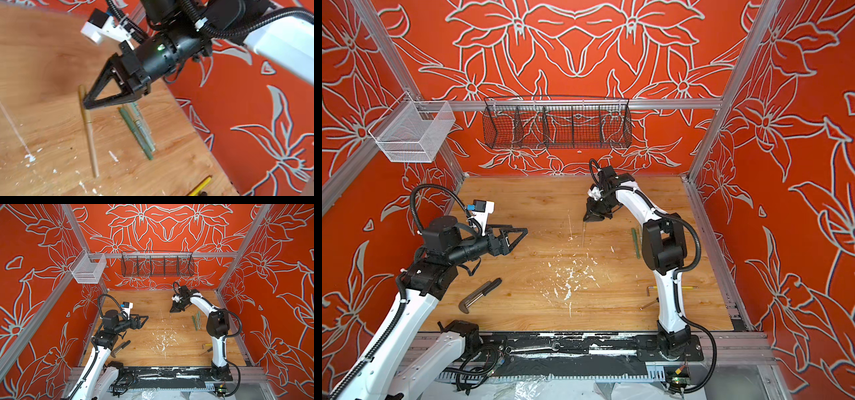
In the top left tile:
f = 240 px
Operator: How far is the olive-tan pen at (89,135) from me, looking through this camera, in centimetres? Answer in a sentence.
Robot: The depth of the olive-tan pen at (89,135) is 47.6cm.
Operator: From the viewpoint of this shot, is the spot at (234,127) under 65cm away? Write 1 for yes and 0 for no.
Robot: 0
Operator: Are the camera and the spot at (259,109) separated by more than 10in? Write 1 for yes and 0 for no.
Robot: 1
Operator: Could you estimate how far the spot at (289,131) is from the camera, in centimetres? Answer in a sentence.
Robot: In this image, the depth of the spot at (289,131) is roughly 76.6cm.
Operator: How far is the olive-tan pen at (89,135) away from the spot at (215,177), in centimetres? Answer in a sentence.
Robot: Measured in 3D, the distance from the olive-tan pen at (89,135) to the spot at (215,177) is 41.7cm.
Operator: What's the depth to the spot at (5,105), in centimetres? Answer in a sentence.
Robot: In camera coordinates, the spot at (5,105) has a depth of 38.9cm.
